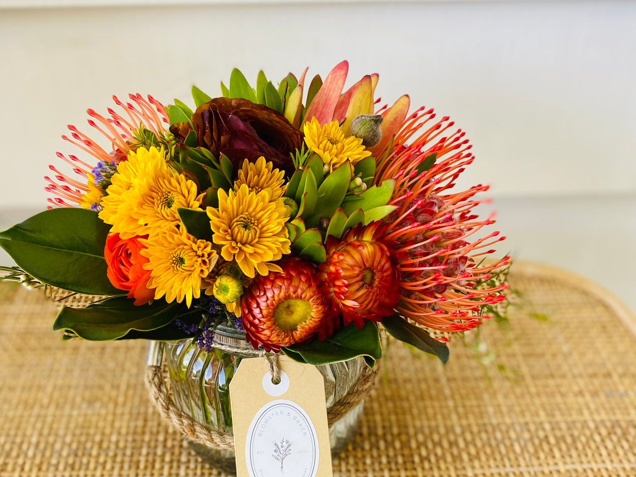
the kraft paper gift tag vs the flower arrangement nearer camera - The flower arrangement.
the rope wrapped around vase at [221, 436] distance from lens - 43.5 cm.
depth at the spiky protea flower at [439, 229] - 37.3 cm.
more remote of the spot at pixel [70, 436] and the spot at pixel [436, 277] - The spot at pixel [70, 436].
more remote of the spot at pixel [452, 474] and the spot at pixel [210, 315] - The spot at pixel [452, 474].
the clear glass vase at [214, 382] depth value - 42.2 cm.
